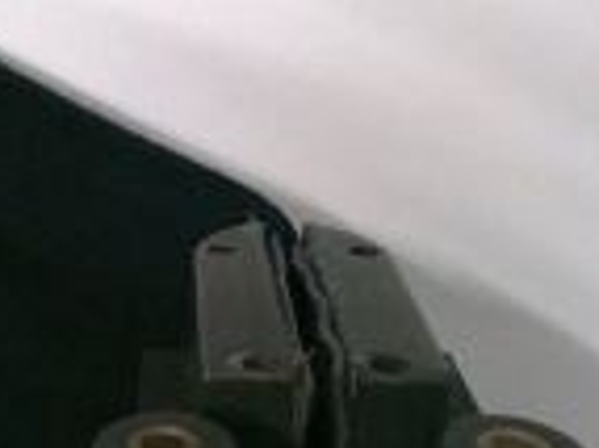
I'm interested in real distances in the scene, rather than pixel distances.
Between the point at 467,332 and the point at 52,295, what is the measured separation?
56 mm

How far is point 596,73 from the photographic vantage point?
13.9cm

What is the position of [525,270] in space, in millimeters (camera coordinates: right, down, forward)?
(30, 6, 129)

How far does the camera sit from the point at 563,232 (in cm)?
13.0

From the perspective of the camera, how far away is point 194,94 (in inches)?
5.65

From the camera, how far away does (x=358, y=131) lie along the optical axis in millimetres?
138

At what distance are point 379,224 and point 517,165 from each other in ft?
0.07

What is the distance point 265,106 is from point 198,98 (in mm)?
11

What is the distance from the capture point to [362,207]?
0.440 feet

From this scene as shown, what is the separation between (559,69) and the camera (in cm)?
13.9

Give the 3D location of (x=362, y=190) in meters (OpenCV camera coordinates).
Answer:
(0.009, -0.005, 0.135)

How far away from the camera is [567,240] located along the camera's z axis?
0.13 meters

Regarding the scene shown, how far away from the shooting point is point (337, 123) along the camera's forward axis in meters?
0.14

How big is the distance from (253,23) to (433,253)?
0.05 metres

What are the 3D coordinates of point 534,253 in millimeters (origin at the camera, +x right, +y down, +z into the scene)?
(32, 4, 129)

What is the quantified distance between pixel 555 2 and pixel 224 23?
0.05 metres

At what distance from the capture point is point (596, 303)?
4.97 inches
